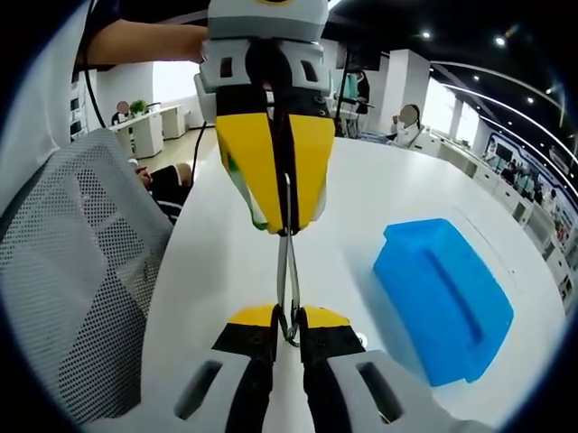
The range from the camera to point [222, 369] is 0.04 m.
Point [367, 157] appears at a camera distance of 0.50 m.
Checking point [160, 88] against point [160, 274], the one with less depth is point [160, 274].
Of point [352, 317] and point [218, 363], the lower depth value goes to point [218, 363].
